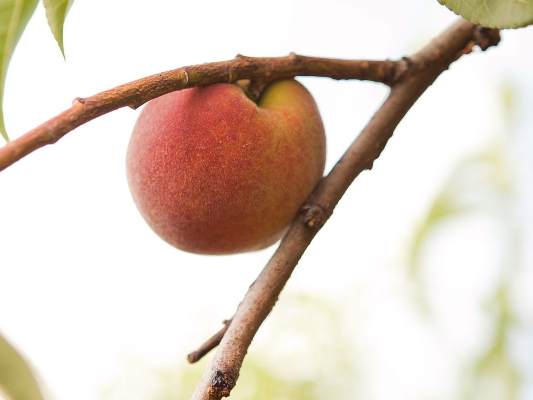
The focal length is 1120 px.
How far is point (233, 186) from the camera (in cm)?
35.3
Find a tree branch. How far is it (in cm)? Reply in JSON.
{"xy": [270, 288], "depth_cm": 32.1}
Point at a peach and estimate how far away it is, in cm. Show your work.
Location: (225, 165)
Endpoints: (133, 196), (323, 129)
Span in the image = √((323 − 133)² + (196 − 129)²) = 201 px
Actual span ≈ 6.5 cm
Depth = focal length × actual span / span in the image = 1120 × 6.5 / 201 = 36.2 cm
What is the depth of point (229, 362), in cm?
30.5
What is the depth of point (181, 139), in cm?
35.5
